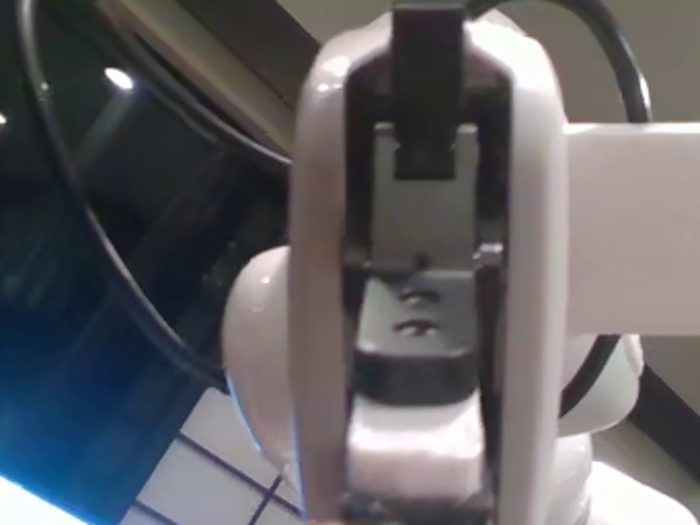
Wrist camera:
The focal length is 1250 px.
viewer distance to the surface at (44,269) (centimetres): 335.3
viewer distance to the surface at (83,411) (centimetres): 336.2
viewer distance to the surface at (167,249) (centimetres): 355.6
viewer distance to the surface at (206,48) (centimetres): 308.6
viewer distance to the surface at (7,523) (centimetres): 266.1
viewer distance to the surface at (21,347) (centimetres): 330.9
